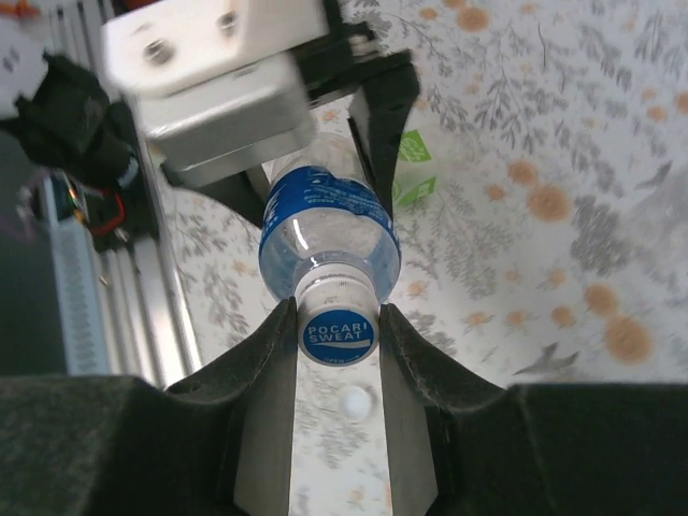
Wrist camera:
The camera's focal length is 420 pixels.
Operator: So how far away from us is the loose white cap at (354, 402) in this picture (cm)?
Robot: 38.1
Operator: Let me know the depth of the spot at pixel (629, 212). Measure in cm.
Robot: 41.6
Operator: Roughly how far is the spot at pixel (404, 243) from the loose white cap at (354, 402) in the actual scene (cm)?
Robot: 16.1
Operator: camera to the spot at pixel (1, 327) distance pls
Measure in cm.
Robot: 44.2
